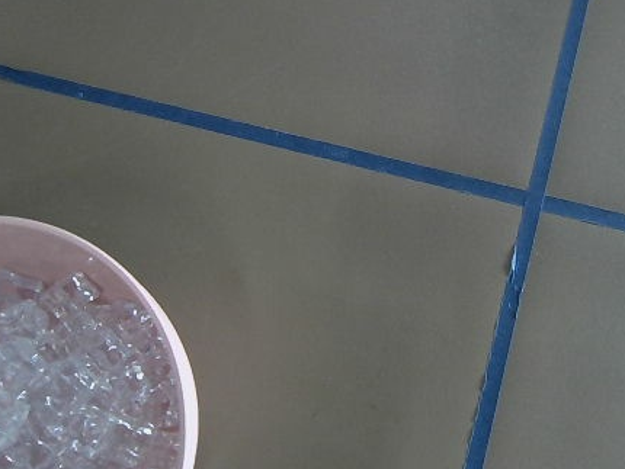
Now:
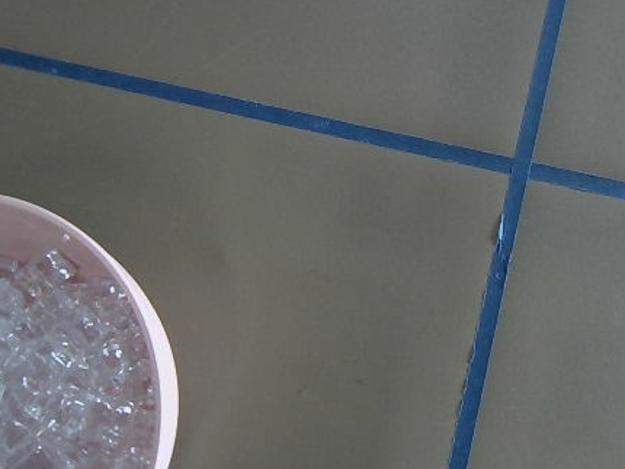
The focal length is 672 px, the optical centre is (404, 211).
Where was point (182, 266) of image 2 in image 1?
[201, 289]
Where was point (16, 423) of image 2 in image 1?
[39, 442]
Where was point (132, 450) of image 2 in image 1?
out of view
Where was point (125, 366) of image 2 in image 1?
[146, 388]
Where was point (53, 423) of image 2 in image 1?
[75, 443]
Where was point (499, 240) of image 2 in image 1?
[512, 271]
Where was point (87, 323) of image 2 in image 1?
[111, 345]
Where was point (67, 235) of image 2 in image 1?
[92, 258]
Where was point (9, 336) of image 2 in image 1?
[34, 356]
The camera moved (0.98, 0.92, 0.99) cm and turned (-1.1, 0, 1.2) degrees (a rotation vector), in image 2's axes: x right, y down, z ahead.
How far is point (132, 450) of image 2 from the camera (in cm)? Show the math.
In image 1: out of view, so can't triangulate
Depth: about 33.0 cm
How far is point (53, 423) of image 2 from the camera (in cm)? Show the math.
In image 1: (75, 443)
Lens distortion: small
Corrected for the turn = (75, 443) rotated by (1.1, 0, -1.2) degrees = (82, 435)
Parallax in x = 82 - 53 = 29 px
Pixels from centre = 82 - 404 = -322 px
Depth = (focal length * move right - pixels from centre * move ahead) / parallax = (672 * 0.98 - (-322) * 0.99) / 29 = (658.56 - (-318.78)) / 29 = 977.34 / 29 = 33.7 cm
